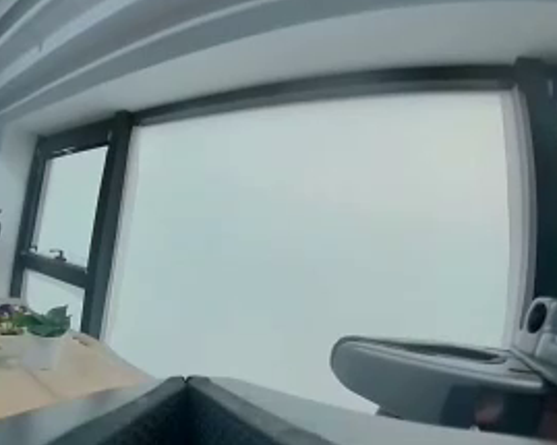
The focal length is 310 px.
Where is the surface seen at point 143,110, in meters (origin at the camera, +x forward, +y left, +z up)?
(1.420, 0.649, 0.579)

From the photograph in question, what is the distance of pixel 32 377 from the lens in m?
0.539

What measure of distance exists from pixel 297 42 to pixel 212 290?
943 millimetres

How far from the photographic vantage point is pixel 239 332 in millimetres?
1145

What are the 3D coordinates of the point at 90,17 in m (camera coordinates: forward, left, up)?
(1.021, 0.734, 0.899)

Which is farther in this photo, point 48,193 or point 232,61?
point 48,193

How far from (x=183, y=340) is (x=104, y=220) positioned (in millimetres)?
698

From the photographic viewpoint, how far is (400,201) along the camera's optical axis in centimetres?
104.5

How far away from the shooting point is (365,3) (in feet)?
2.651

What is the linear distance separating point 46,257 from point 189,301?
43.93 inches

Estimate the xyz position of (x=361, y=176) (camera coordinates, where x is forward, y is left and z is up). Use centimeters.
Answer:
(109.7, -28.3, 15.3)

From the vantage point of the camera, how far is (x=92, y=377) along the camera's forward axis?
655 millimetres

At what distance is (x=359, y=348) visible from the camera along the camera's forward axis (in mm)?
160

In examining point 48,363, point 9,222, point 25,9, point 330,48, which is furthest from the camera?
point 9,222

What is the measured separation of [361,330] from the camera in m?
1.017

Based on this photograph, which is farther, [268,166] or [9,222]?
[9,222]

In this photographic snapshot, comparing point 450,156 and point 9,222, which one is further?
point 9,222

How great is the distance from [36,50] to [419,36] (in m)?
1.619

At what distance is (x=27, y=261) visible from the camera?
5.294 feet

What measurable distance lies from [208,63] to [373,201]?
0.748 m

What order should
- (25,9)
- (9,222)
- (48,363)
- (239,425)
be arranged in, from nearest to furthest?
1. (239,425)
2. (48,363)
3. (25,9)
4. (9,222)

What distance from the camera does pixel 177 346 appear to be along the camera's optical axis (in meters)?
1.220

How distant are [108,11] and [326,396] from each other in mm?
1680
